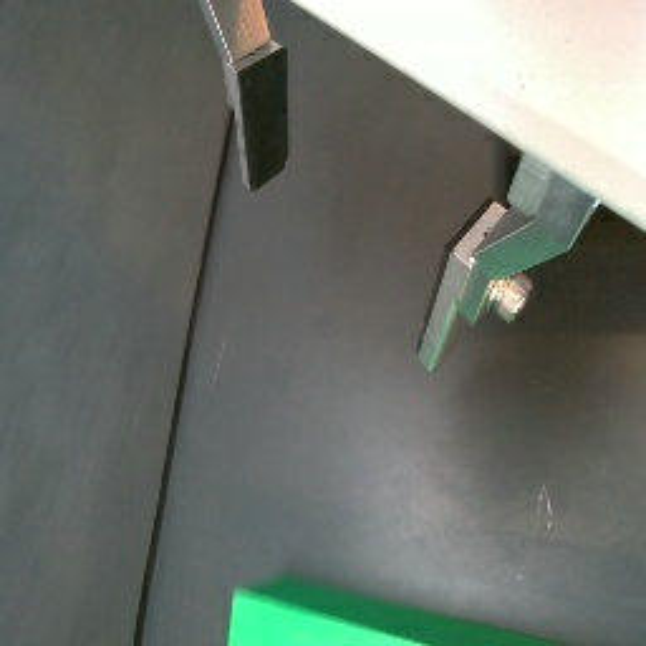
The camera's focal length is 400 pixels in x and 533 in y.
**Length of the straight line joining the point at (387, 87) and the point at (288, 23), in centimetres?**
Estimated: 11.2 centimetres.

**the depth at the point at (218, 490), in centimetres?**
The camera is 25.9 centimetres from the point at (218, 490).

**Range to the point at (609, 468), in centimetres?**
18.6 centimetres or so.

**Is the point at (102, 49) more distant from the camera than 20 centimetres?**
Yes

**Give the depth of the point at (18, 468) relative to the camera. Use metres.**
It's about 0.233 metres away.

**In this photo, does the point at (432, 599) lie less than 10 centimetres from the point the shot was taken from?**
No

